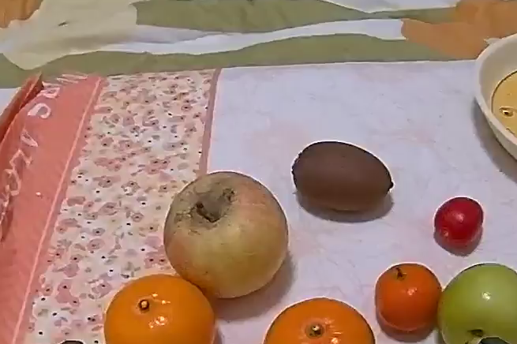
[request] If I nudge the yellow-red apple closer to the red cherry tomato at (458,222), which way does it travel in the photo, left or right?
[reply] Right
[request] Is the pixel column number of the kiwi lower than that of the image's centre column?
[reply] No
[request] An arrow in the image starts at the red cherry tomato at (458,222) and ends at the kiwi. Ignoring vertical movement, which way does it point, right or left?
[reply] Left
